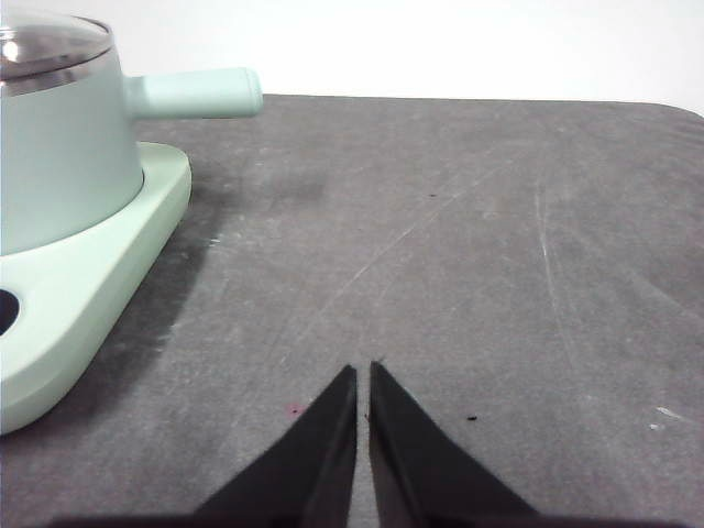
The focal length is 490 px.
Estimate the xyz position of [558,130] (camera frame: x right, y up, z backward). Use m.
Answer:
(0.237, 0.159, -0.598)

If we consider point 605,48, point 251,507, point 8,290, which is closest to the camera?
point 251,507

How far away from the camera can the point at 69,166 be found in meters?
0.266

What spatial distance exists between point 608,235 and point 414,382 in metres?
0.231

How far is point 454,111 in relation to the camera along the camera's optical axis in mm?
649

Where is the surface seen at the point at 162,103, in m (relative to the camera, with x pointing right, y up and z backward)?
(-0.123, 0.098, -0.308)

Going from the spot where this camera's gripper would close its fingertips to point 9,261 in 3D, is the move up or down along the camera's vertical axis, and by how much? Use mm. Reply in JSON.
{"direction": "up", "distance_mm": 30}

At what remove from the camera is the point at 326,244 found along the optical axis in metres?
0.381

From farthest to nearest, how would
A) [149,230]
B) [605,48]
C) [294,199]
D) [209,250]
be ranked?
[605,48] > [294,199] > [209,250] > [149,230]

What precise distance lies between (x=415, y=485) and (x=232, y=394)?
207 mm

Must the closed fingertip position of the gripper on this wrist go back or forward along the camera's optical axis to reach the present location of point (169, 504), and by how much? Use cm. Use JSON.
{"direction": "forward", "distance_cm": 8.9}

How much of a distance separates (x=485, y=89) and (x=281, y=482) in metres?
0.686

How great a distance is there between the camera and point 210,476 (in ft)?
0.732

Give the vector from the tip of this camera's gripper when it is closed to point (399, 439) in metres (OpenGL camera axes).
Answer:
(0.006, -0.001, 0.038)

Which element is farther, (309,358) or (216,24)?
(216,24)

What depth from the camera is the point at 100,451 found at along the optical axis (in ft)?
0.761

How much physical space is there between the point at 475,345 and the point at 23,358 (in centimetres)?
22.6

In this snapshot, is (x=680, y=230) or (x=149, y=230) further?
(x=680, y=230)

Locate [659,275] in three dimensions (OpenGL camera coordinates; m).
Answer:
(0.214, -0.009, -0.357)

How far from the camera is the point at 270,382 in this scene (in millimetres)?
268

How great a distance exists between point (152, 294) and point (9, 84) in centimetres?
14.5

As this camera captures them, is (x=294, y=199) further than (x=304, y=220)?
Yes

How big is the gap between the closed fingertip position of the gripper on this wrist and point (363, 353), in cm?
16.6

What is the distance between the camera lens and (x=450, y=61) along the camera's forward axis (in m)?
0.660

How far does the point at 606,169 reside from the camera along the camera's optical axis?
0.505 meters

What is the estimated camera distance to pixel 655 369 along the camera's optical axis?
283 mm

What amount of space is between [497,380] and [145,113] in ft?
0.864
